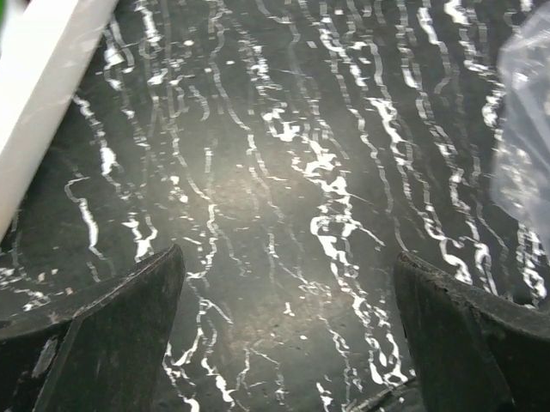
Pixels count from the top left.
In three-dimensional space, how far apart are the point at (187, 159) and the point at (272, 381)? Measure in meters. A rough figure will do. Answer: About 0.25m
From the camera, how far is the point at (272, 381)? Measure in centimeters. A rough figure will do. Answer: About 39cm
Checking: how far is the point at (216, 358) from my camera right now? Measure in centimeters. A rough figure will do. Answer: About 38cm
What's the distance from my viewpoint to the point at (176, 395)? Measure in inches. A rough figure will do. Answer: About 15in
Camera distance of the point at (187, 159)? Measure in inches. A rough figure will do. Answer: About 16in
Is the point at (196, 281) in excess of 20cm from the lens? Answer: Yes
